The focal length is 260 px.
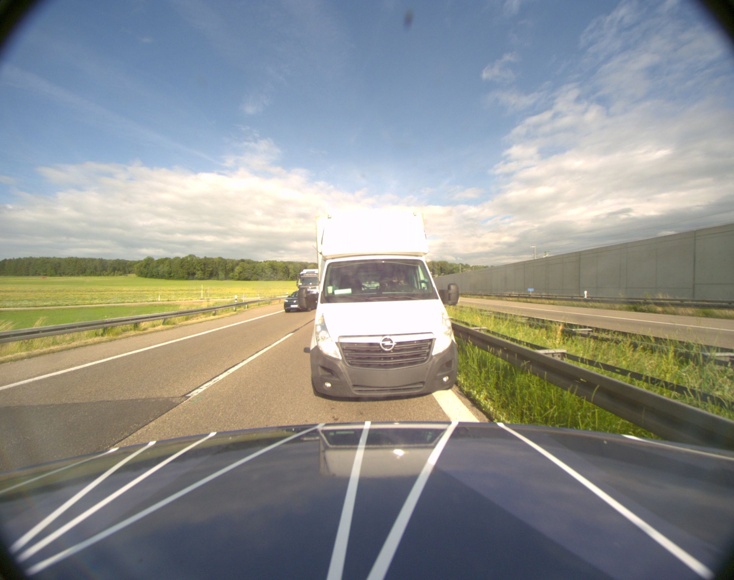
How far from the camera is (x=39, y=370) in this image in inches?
246

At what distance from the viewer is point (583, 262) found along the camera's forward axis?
2898cm

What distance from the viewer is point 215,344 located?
28.8ft

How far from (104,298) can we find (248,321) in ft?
238

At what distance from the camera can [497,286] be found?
156 ft

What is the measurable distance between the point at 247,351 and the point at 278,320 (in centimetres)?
788

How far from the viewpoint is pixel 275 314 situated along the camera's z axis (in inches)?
758

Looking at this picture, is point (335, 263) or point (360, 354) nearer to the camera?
point (360, 354)

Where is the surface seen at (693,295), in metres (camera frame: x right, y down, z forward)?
(24.43, 0.20, 19.39)

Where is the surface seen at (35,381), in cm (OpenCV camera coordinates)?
(-704, 187, 545)

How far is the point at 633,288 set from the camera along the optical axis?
23.7m

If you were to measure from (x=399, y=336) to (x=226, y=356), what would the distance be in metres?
5.80

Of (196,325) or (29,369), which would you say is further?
(196,325)

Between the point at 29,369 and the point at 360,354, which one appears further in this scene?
the point at 29,369

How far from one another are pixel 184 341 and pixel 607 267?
3544 cm

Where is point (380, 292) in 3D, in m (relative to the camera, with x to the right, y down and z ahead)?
(0.23, -0.01, 4.96)

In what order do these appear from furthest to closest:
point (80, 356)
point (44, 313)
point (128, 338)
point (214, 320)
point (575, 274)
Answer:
point (44, 313) → point (575, 274) → point (214, 320) → point (128, 338) → point (80, 356)

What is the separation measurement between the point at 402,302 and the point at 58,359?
10.1 m

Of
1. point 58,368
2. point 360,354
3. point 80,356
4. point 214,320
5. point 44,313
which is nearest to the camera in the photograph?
point 360,354

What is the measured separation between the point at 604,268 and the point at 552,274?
23.9 feet

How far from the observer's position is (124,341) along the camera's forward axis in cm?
972

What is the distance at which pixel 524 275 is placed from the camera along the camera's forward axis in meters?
39.6

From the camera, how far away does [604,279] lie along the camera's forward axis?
26487 mm
